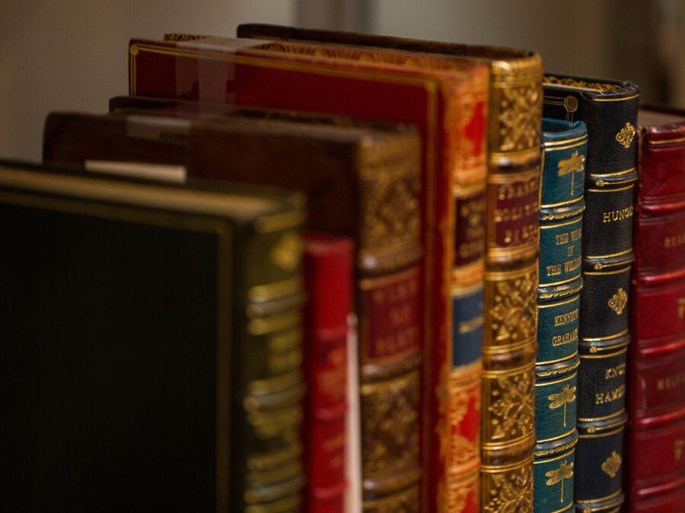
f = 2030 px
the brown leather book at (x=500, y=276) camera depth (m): 0.867
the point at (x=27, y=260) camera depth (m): 0.802
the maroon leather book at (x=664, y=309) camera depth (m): 0.971
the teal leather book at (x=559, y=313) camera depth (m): 0.917
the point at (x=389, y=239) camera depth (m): 0.805
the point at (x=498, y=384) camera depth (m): 0.879
